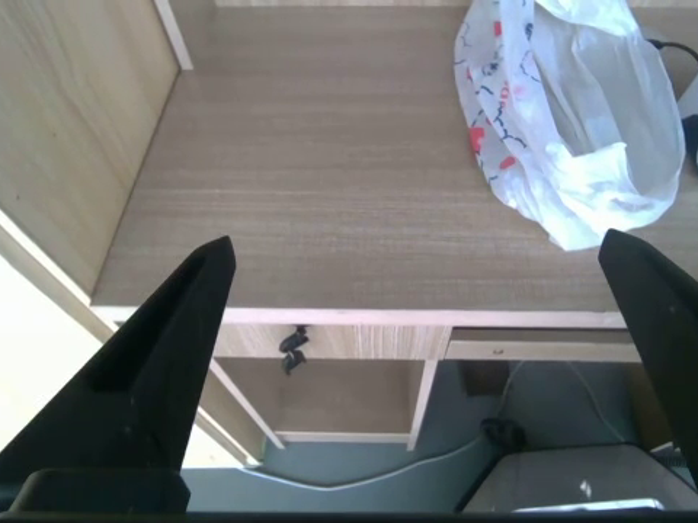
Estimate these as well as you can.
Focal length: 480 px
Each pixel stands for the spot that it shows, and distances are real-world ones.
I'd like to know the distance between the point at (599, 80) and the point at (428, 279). Roughly 32.0 cm
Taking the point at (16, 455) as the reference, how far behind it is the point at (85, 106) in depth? Roughly 33.9 cm
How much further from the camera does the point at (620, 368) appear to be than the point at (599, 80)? Roughly 55.5 cm
